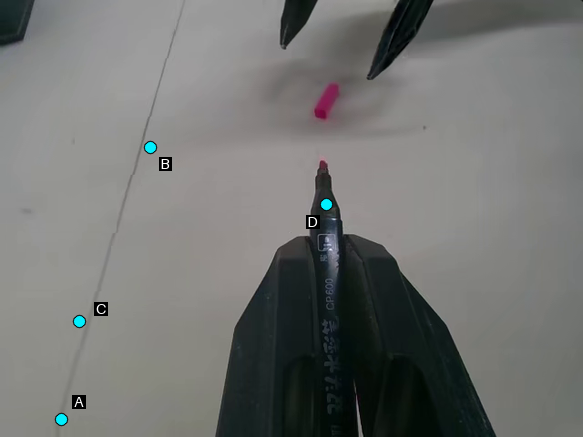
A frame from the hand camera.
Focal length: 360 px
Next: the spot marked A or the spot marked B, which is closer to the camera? The spot marked A.
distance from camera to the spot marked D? About 9.7 cm.
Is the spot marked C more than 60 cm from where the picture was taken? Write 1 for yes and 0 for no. 0
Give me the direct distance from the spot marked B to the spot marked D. About 26.2 cm.
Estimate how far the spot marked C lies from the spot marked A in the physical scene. About 5.8 cm.
